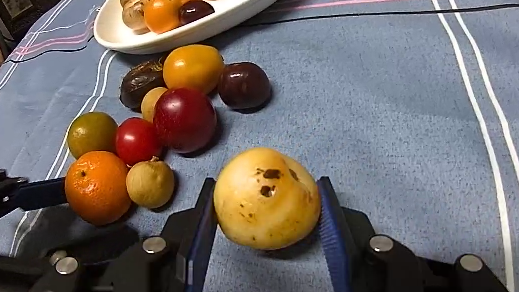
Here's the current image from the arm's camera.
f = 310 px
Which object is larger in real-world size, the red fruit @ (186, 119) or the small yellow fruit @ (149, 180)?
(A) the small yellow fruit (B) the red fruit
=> B
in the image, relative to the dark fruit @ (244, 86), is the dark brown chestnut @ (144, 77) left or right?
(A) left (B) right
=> A
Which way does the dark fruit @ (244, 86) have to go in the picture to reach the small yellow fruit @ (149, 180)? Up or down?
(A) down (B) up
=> A
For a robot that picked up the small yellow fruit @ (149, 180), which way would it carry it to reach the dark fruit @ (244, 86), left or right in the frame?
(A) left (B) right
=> B
